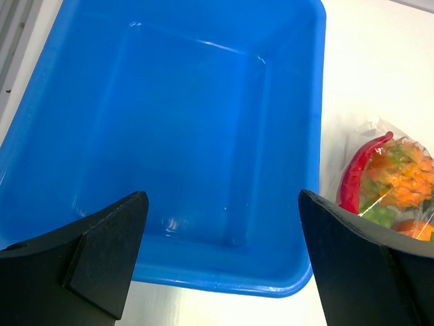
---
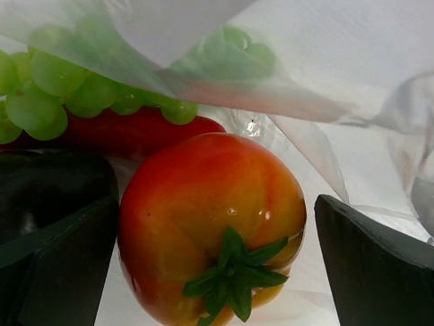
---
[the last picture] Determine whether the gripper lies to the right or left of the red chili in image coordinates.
right
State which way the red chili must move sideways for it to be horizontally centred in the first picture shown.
left
